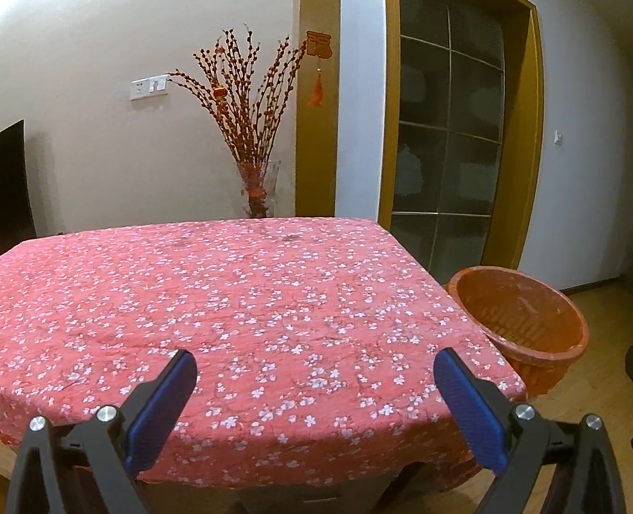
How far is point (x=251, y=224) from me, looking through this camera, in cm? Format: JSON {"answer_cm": 67.2}
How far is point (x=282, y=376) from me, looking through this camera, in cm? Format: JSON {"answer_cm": 25.3}
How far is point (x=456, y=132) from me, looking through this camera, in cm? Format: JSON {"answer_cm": 143.7}
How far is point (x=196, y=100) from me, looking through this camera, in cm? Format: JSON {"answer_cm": 94.2}
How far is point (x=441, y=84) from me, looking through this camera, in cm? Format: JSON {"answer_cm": 130.5}
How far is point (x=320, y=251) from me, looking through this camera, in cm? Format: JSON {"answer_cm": 53.6}
